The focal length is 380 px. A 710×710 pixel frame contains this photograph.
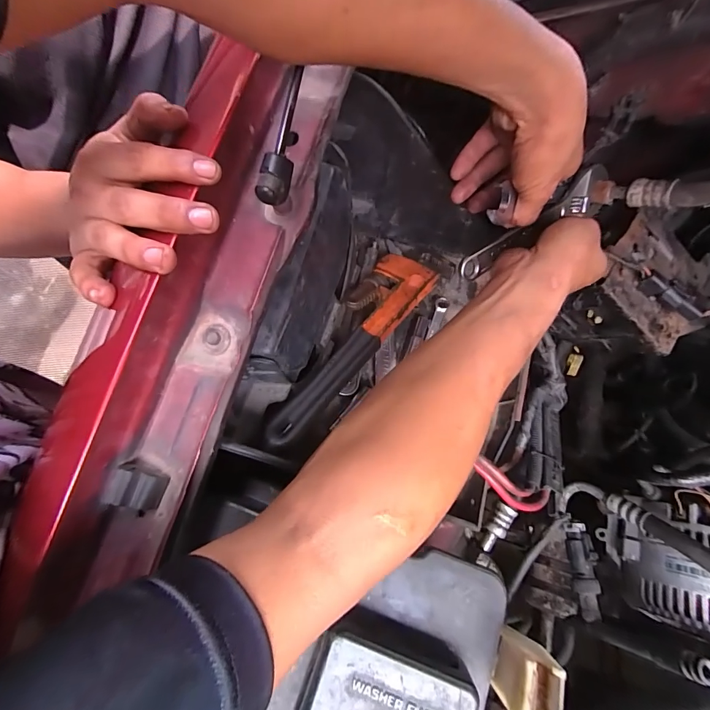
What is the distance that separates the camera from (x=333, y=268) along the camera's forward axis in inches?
14.68

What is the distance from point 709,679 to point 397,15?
1.410ft

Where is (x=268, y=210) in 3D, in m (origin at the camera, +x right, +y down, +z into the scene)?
(-0.060, -0.100, 0.260)

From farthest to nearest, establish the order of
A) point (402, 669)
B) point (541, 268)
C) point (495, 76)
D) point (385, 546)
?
point (541, 268), point (402, 669), point (495, 76), point (385, 546)

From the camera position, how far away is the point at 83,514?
212 mm

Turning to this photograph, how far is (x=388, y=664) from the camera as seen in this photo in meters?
0.247

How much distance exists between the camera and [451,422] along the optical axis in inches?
8.67

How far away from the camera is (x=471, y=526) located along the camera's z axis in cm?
37.2

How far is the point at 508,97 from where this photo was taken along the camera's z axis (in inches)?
9.50

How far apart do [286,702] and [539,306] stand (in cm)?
31.7

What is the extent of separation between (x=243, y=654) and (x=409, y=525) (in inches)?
3.54

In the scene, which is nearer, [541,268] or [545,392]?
[541,268]

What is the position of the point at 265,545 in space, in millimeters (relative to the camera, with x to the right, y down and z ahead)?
(-43, 92, 189)

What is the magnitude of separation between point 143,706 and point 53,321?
1.519 m

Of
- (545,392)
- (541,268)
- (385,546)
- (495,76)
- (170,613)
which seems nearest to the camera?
(170,613)

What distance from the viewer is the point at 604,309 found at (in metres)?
0.413

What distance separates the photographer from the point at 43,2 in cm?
14.6

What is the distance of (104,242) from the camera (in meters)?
0.213

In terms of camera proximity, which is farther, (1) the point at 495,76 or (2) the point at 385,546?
(1) the point at 495,76

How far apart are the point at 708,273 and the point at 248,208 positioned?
514 mm

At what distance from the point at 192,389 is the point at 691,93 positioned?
49.5cm

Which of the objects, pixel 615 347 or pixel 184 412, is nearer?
pixel 184 412

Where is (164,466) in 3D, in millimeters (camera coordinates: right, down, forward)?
(-116, 67, 234)
